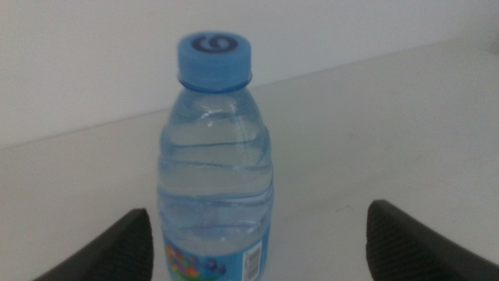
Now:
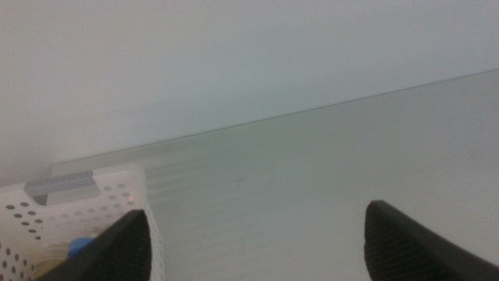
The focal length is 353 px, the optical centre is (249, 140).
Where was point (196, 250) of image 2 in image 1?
out of view
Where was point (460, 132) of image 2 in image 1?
[337, 128]
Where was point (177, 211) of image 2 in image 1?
out of view
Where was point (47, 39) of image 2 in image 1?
out of view
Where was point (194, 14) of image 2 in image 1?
out of view
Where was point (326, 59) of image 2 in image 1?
[139, 24]
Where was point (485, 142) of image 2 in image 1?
[369, 136]
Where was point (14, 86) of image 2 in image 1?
out of view
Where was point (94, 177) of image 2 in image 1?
out of view
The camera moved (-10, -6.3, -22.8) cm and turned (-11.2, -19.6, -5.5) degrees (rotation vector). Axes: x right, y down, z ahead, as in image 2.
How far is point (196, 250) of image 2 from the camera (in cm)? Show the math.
Match in image 1: out of view, so can't triangulate
Estimated depth ≈ 48.8 cm
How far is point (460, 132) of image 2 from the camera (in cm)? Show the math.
Match in image 1: (337, 128)
Lens distortion: small
With the camera's turn undone = (337, 128) rotated by (11.2, 19.6, 5.5) degrees = (493, 66)
Disparity in y = 66 - 132 = -66 px
Pixels from centre = 66 - 140 = -74 px
Depth = (focal length × move down - pixels from centre × move ahead) / disparity = (353 × (-6.3) - (-74) × (-22.8)) / (-66) = (-2223.9 - 1687.2) / (-66) = -3911.1 / (-66) = 59.3 cm
